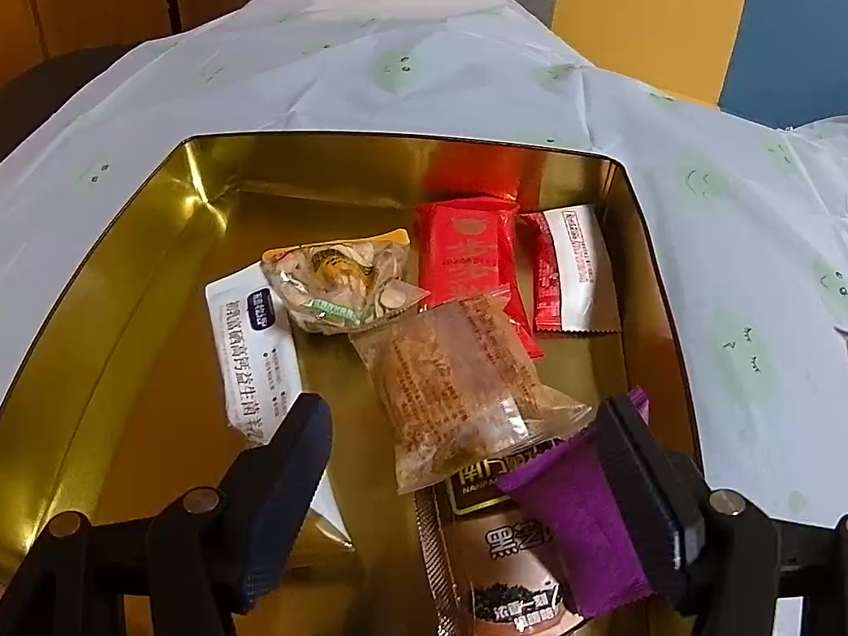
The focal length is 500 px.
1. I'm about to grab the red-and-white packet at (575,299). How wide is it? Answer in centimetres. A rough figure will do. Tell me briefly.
About 4 cm, judging by the image.
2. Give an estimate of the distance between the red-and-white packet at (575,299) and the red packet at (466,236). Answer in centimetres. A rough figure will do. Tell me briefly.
Looks like 6 cm.
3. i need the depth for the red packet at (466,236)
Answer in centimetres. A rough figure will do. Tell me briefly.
26 cm or so.
